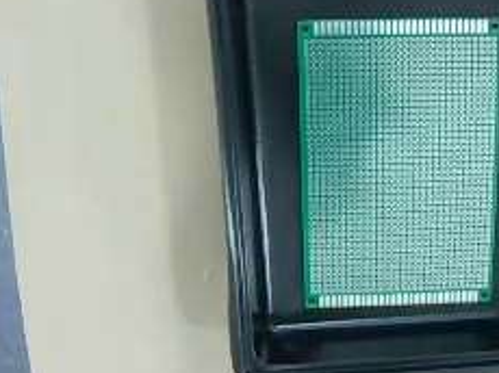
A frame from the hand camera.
How long is it, the green perforated circuit board?
A: 118 millimetres B: 186 millimetres
Answer: A
From this photo, how wide is the green perforated circuit board?
A: 208 millimetres B: 79 millimetres C: 128 millimetres
Answer: B
